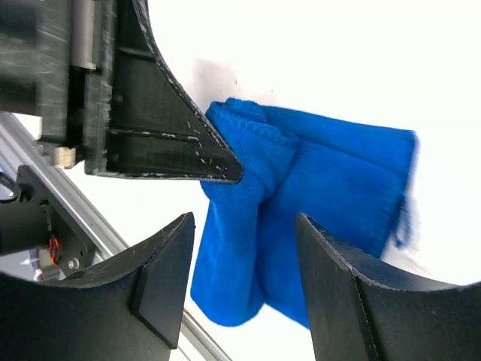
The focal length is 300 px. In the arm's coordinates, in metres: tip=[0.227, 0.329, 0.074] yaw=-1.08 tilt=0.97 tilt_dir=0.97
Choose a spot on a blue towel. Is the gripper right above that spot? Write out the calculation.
Blue towel: at (308, 192)
Going straight down, the gripper lands at: (291, 208)
Gap right in the picture ≈ 0.012 m
Gap up in the picture ≈ 0.012 m
Picture right, in the arm's axes = (cos(yaw), sin(yaw)) = (cos(-1.08), sin(-1.08)) = (0.471, -0.882)
Picture up, in the arm's axes = (-sin(yaw), cos(yaw)) = (0.882, 0.471)
Move = gap right × picture right + gap up × picture up = 0.012 × (0.471, -0.882) + 0.012 × (0.882, 0.471) = (0.016, -0.005) m
Target = tip + move = (0.227, 0.329) + (0.016, -0.005) = (0.243, 0.324) m
Distance to move = √(0.016² + (-0.005)²) = 0.017 m
Lined up (within 0.02 m)? 0.017 < 0.02, so yes
